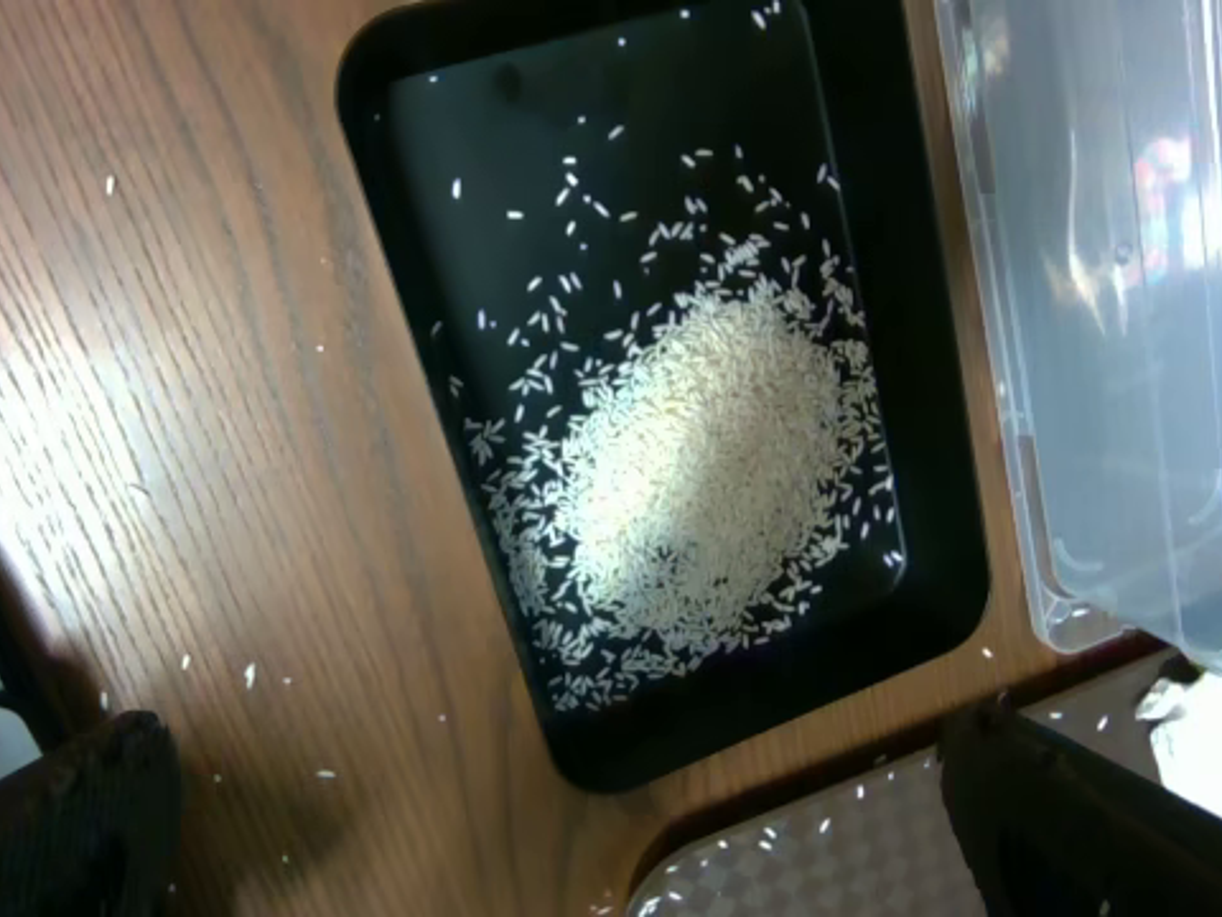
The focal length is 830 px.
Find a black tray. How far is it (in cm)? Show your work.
Location: (528, 67)
Edges: (443, 422), (941, 257)
Apparent size = sqrt((941 - 443)^2 + (422 - 257)^2) = 525 px
Real size: about 18.9 cm
Depth = focal length * real size / apparent size = 830 * 18.9 / 525 = 29.9 cm
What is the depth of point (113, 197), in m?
0.264
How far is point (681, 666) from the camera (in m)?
0.344
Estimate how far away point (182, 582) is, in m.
0.294
